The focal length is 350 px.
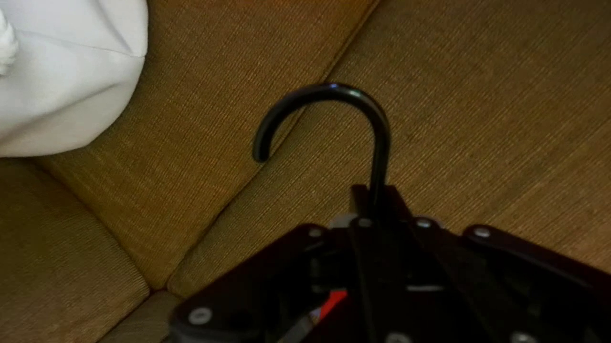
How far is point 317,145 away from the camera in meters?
0.423

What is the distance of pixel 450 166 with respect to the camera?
38.8cm

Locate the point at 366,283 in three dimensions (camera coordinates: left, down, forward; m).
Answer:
(-0.015, 0.028, 0.088)

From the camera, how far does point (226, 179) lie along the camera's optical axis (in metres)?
0.459

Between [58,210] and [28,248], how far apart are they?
0.217ft

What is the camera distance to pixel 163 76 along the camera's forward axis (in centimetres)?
45.9

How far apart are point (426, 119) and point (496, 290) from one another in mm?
326

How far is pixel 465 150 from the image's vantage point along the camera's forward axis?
0.383 meters

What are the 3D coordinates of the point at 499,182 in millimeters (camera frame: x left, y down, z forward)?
(-206, 11, 379)

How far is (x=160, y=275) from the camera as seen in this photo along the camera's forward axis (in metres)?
0.501

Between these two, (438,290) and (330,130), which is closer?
(438,290)

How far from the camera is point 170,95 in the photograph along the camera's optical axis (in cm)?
46.0

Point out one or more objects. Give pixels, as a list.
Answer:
- black coat hanger (334,91)

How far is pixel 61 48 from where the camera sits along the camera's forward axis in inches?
13.57

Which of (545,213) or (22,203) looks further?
(22,203)

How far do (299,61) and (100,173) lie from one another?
1.068 ft

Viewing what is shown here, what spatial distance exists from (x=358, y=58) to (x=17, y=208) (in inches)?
18.79
